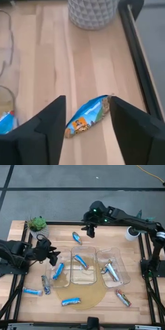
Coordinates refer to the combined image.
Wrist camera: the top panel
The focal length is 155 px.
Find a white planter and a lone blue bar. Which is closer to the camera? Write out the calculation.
White planter: pixel (92, 9), depth ≈ 36.0 cm
Lone blue bar: pixel (88, 117), depth ≈ 30.7 cm
Compare the depths: 30.7 < 36.0
Closer to the camera: lone blue bar
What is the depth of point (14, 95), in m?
0.339
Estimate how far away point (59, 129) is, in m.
0.086
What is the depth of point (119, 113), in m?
0.088
